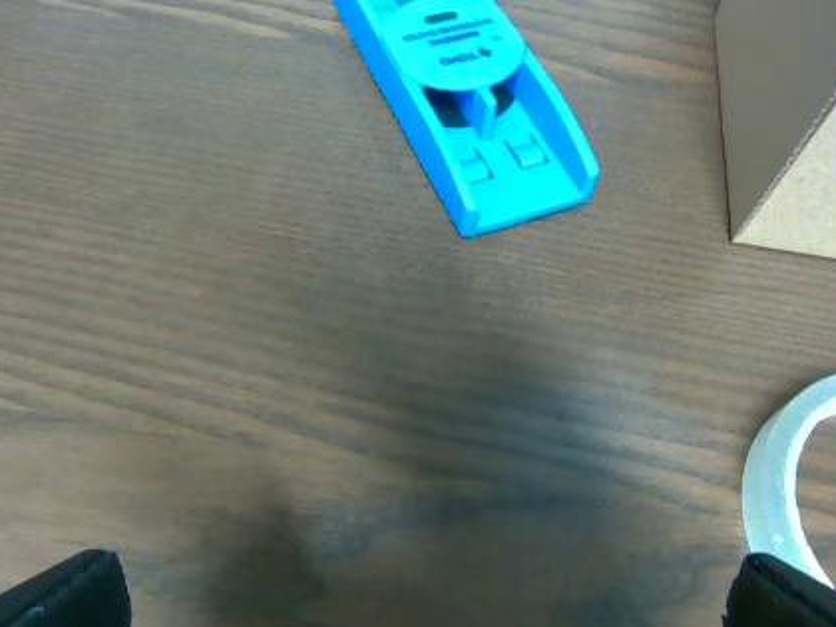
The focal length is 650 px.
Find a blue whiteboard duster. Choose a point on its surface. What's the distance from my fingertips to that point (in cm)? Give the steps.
Where the fingertips would meet: at (416, 588), depth ≈ 9.5 cm
Blue whiteboard duster: at (490, 128), depth ≈ 23.5 cm
Ahead = object depth - fingertip depth = 23.5 - 9.5 = 14.0 cm
Right of the fingertips ≈ 2.6 cm
Down from the fingertips ≈ -11.8 cm
Distance = sqrt(ahead^2 + right^2 + down^2) = sqrt(14.0^2 + 2.6^2 + (-11.8)^2) = 18.5 cm
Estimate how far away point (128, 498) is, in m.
0.177
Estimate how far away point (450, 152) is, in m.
0.216
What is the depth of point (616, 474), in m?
0.187
